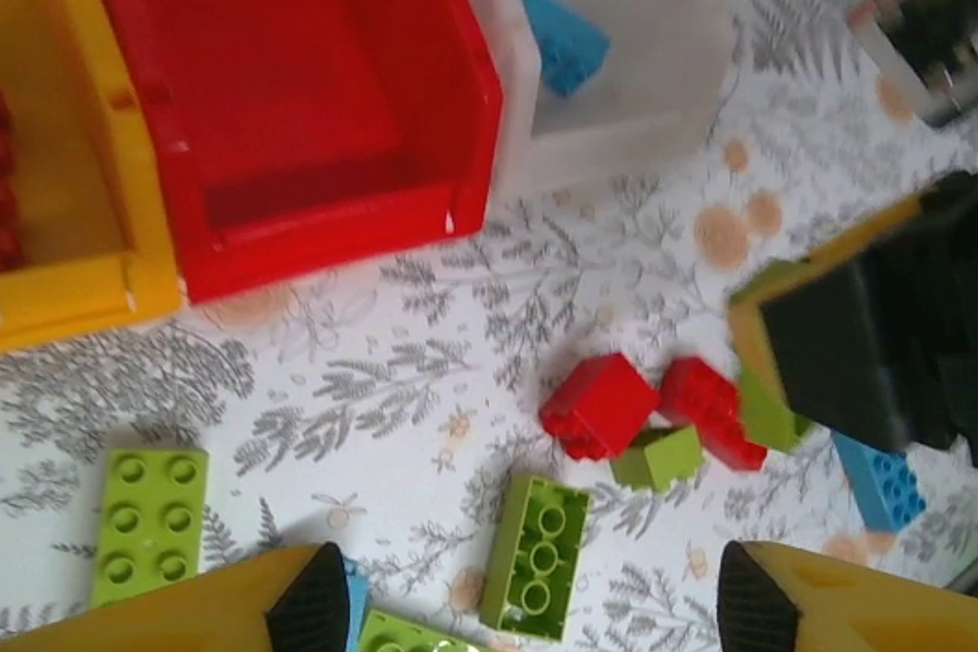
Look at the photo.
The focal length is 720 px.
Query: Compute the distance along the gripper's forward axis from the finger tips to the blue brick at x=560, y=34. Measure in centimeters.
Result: 29.7
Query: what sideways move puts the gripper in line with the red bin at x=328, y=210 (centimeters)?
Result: left: 7.2
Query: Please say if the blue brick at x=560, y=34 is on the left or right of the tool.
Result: right
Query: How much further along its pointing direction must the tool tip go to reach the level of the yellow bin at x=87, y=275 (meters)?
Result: 0.138
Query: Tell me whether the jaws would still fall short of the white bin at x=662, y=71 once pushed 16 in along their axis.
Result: Nope
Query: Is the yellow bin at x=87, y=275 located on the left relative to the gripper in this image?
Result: Yep
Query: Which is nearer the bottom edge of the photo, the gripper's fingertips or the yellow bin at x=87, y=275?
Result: The gripper's fingertips
